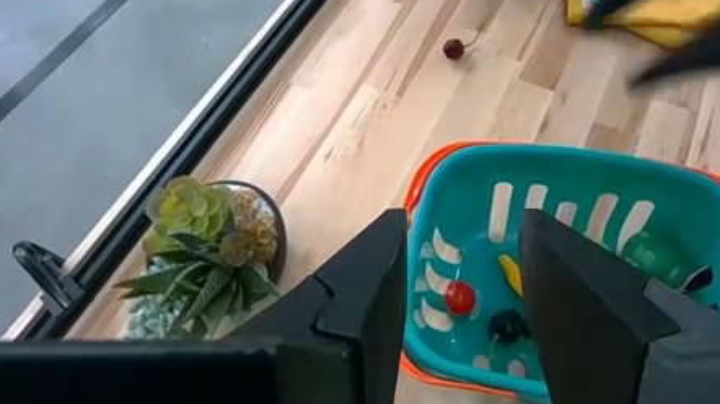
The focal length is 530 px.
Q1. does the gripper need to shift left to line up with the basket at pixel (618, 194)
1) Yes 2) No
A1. 2

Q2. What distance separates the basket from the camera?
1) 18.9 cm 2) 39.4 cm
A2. 2

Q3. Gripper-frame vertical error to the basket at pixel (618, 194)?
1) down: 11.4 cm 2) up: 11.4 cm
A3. 1

